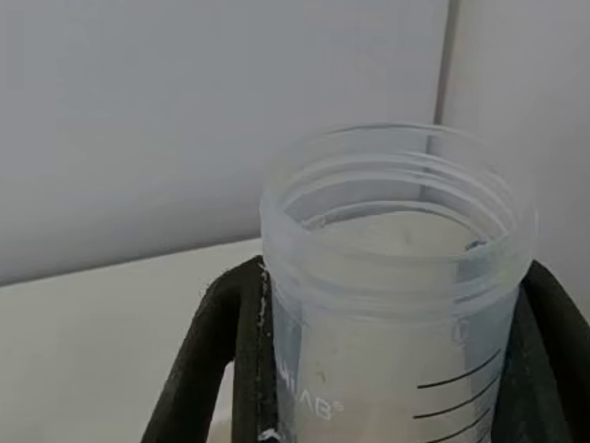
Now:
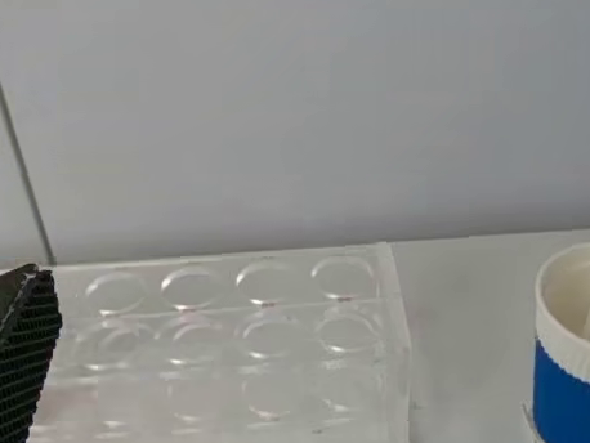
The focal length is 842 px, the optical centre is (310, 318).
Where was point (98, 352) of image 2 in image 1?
out of view
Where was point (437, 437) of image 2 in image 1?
out of view
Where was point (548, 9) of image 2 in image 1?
out of view
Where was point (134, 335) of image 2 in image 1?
out of view
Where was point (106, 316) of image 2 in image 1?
out of view
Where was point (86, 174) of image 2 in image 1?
out of view
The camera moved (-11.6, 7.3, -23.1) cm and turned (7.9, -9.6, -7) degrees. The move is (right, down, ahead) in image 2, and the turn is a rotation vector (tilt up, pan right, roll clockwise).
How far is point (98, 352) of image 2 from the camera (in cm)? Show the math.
Same point in image 1: out of view, so can't triangulate
Estimated depth ≈ 45.6 cm
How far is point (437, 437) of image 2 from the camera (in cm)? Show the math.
Same point in image 1: out of view, so can't triangulate
Estimated depth ≈ 41.9 cm
